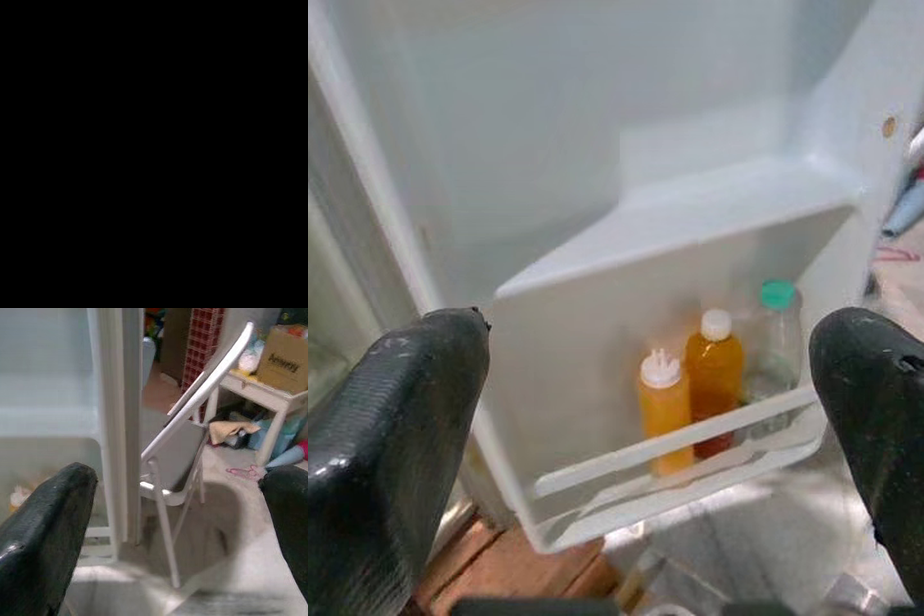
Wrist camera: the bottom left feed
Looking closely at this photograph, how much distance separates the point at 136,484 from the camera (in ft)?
1.850

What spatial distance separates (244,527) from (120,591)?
53.7cm

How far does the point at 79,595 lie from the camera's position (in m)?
0.826

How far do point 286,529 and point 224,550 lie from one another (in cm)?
95.1

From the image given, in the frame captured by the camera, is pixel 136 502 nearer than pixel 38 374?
No

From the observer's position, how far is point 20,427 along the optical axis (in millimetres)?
388

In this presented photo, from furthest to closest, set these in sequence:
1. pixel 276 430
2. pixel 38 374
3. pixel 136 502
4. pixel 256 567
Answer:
1. pixel 276 430
2. pixel 256 567
3. pixel 136 502
4. pixel 38 374

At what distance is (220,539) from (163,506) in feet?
1.456

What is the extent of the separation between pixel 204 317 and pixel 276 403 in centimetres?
57.2

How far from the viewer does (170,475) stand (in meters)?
0.673

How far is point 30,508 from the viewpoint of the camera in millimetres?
66

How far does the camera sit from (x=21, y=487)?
512mm

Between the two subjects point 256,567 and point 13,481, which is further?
point 256,567

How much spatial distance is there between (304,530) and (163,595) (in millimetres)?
859

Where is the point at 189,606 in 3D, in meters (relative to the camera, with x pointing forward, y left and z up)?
(0.812, -0.112, -0.452)

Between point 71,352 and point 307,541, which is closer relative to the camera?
point 307,541

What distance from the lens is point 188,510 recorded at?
1102 millimetres

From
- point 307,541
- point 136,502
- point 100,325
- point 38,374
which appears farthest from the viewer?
point 136,502

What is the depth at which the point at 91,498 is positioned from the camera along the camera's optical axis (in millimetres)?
96

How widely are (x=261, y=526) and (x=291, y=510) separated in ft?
3.531

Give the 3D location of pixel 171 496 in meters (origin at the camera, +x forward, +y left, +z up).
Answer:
(0.653, -0.045, -0.088)

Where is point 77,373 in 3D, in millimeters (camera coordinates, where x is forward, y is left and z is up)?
(391, 114, 133)

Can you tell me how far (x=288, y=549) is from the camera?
0.275ft
